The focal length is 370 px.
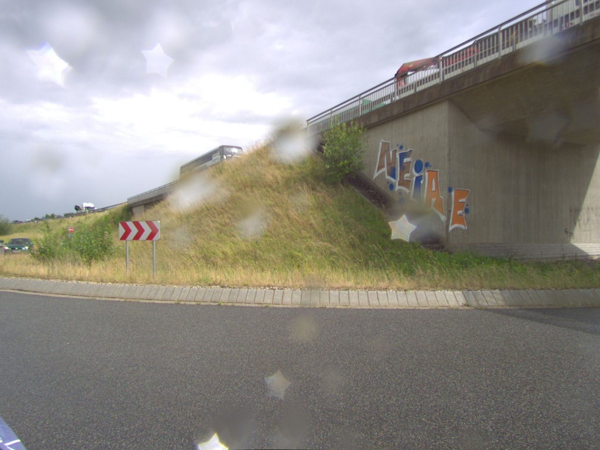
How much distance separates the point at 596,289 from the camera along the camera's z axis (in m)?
7.47

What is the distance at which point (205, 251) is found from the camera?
12.0 meters

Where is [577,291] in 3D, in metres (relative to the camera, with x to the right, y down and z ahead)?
(5.18, 1.21, 7.32)

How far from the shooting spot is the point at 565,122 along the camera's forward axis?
14.1m

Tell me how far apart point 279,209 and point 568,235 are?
13332 mm

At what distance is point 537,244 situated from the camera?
16.0 meters

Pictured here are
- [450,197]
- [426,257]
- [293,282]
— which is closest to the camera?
[293,282]

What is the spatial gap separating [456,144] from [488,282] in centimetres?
719

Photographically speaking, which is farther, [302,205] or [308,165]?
[308,165]

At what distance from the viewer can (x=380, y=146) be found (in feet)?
54.0

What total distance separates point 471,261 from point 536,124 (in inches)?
280

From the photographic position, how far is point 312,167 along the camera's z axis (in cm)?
1657

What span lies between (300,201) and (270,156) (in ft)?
14.3

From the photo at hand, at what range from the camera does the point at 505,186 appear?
50.1ft

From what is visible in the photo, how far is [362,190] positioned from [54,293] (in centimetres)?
1137

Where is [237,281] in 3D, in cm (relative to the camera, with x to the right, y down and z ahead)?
(-142, 124, 844)

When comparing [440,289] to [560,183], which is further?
[560,183]

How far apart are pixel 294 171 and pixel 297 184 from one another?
1272 millimetres

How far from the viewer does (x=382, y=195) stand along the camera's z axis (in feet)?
52.0

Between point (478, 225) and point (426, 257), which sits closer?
point (426, 257)

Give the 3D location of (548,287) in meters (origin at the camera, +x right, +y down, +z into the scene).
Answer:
(4.83, 1.19, 7.61)

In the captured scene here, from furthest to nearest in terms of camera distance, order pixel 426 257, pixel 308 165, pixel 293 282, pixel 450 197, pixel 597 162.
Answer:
pixel 597 162, pixel 308 165, pixel 450 197, pixel 426 257, pixel 293 282

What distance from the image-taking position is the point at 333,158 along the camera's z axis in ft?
50.3
